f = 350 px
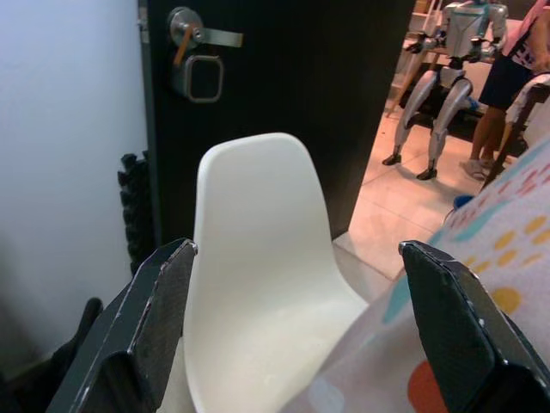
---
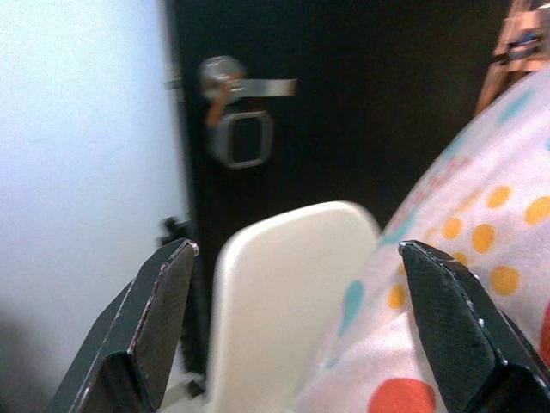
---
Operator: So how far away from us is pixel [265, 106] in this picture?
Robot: 0.561 m
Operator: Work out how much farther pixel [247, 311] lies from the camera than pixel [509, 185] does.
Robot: 0.270 m
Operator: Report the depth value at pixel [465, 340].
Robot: 0.076 m
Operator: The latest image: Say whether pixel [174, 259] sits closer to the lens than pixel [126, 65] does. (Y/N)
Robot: Y
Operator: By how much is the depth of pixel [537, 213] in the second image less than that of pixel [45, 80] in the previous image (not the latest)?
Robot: 0.513 m
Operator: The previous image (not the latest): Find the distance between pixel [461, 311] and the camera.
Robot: 0.076 m
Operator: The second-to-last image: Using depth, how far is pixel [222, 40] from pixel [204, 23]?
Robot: 0.040 m
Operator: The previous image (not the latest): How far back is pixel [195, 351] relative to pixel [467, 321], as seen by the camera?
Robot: 0.437 m
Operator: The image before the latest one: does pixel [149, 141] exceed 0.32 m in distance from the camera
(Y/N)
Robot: Y
